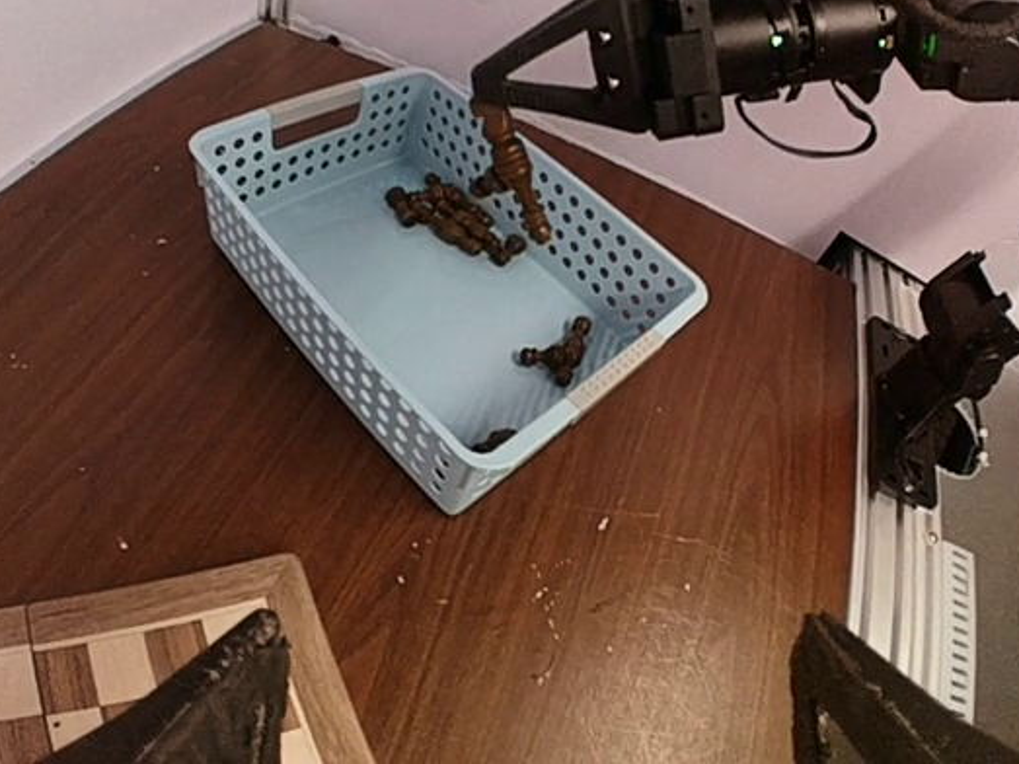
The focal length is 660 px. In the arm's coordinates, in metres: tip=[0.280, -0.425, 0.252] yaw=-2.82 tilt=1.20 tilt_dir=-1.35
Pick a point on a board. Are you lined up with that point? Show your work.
Board: pixel (43, 696)
Where the gripper would land, going straight down: (417, 761)
Offset right in the picture ~ -0.177 m
Offset up in the picture ~ -0.012 m, ignoring height (the point only appears above the landing spot because of the viewpoint)
Picture right, in the arm's axes = (cos(yaw), sin(yaw)) = (cos(-2.82), sin(-2.82)) = (-0.949, -0.316)
Picture up, in the arm's axes = (-sin(yaw), cos(yaw)) = (0.316, -0.949)
Move = offset right * picture right + offset up * picture up = -0.177 * (-0.949, -0.316) + (-0.012) * (0.316, -0.949) = (0.164, 0.067) m
New position = tip + move = (0.280, -0.425) + (0.164, 0.067) = (0.444, -0.358) m
Length of the move = sqrt(0.164**2 + 0.067**2) = 0.177 m
Lined up (within 0.02 m)? 0.177 >= 0.02, so no
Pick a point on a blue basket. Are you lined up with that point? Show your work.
Blue basket: pixel (408, 324)
Where the gripper would land, going straight down: (417, 761)
Offset right in the picture ~ -0.034 m
Offset up in the picture ~ 0.265 m
Picture right, in the arm's axes = (cos(yaw), sin(yaw)) = (cos(-2.82), sin(-2.82)) = (-0.949, -0.316)
Picture up, in the arm's axes = (-sin(yaw), cos(yaw)) = (0.316, -0.949)
Move = offset right * picture right + offset up * picture up = -0.034 * (-0.949, -0.316) + 0.265 * (0.316, -0.949) = (0.116, -0.241) m
New position = tip + move = (0.280, -0.425) + (0.116, -0.241) = (0.396, -0.666) m
Length of the move = sqrt(0.116**2 + (-0.241)**2) = 0.267 m
Lined up (within 0.02 m)? 0.267 >= 0.02, so no
